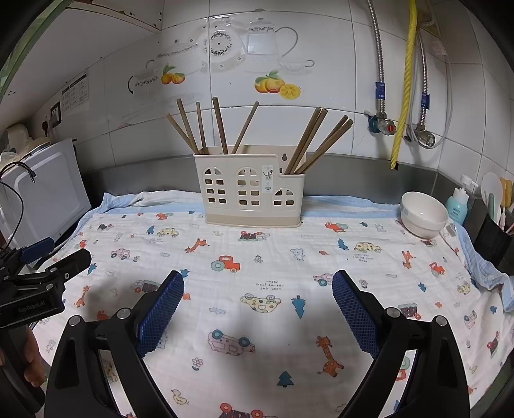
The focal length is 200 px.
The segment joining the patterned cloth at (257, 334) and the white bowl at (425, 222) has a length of thirty-seven centimetres.
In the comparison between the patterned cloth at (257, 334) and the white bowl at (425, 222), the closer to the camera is the patterned cloth.
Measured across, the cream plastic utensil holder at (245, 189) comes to nineteen centimetres.
